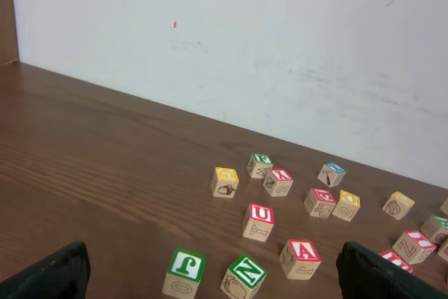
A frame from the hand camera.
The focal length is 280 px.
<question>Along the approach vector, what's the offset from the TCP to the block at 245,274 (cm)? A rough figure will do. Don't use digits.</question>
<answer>twelve centimetres</answer>
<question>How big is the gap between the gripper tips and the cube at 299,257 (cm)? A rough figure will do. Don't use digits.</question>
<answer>twenty-three centimetres</answer>
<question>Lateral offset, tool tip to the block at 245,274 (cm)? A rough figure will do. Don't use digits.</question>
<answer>right three centimetres</answer>
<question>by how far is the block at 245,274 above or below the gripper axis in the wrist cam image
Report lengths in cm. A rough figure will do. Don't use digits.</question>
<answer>down fourteen centimetres</answer>
